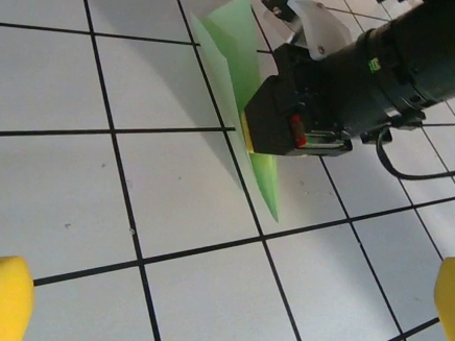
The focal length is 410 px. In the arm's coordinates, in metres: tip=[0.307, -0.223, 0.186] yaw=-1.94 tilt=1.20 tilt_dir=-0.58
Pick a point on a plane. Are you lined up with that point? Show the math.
Plane: pixel (231, 44)
Going straight down, the gripper lands: below the image
Offset right in the image: about 0.072 m
Offset up in the image: about 0.264 m
Image right, in the arm's axes = (cos(yaw), sin(yaw)) = (cos(-1.94), sin(-1.94)) = (-0.361, -0.933)
Image up, in the arm's axes = (-sin(yaw), cos(yaw)) = (0.933, -0.361)
Move = offset right * image right + offset up * image up = 0.072 * (-0.361, -0.933) + 0.264 * (0.933, -0.361) = (0.220, -0.162) m
New position = tip + move = (0.307, -0.223) + (0.220, -0.162) = (0.527, -0.385) m
Distance to move = sqrt(0.220^2 + (-0.162)^2) = 0.273 m
Lined up (within 0.02 m)? 0.273 >= 0.02, so no
